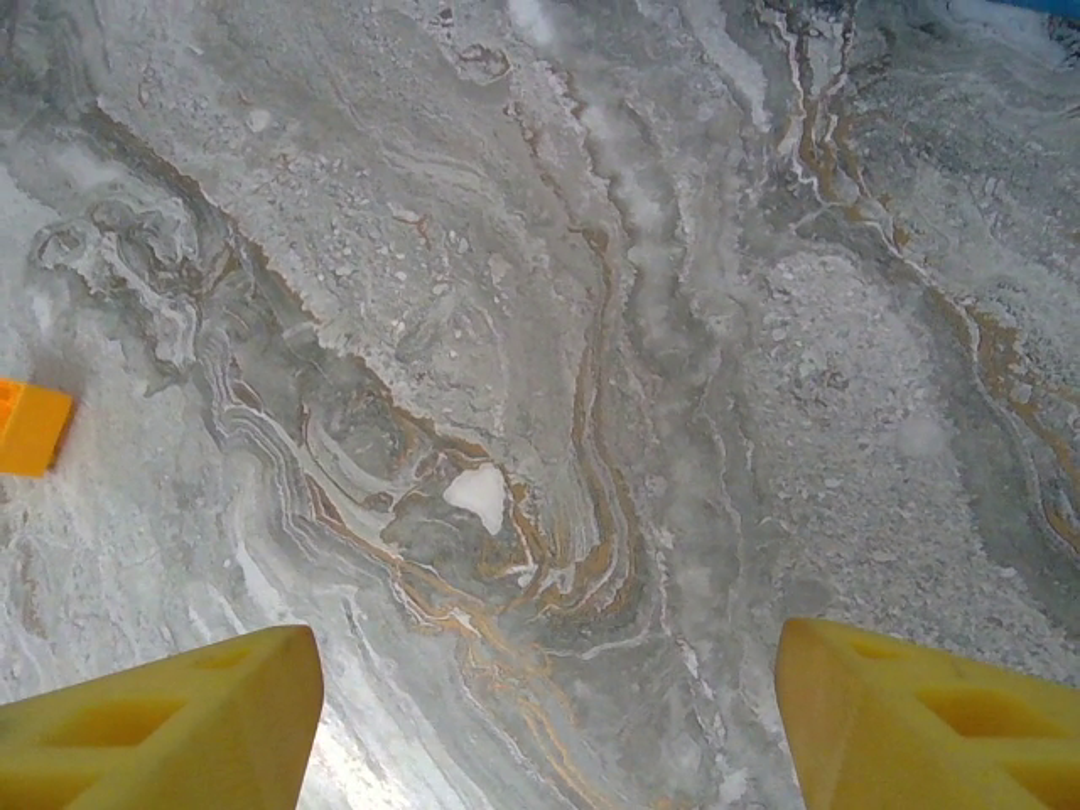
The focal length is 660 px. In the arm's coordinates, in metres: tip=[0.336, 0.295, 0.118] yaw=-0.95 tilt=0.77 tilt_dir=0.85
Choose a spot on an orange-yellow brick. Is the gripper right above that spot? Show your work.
Orange-yellow brick: at (36, 414)
Going straight down, the gripper lands at: (625, 633)
Offset right in the picture ≈ -0.203 m
Offset up in the picture ≈ 0.076 m
Picture right, in the arm's axes = (cos(yaw), sin(yaw)) = (cos(-0.95), sin(-0.95)) = (0.582, -0.813)
Picture up, in the arm's axes = (-sin(yaw), cos(yaw)) = (0.813, 0.582)
Move = offset right · picture right + offset up · picture up = -0.203 · (0.582, -0.813) + 0.076 · (0.813, 0.582) = (-0.056, 0.209) m
Target = tip + move = (0.336, 0.295) + (-0.056, 0.209) = (0.280, 0.504) m
Length of the move = √((-0.056)² + 0.209²) = 0.216 m
Lined up (within 0.02 m)? 0.216 ≥ 0.02, so no
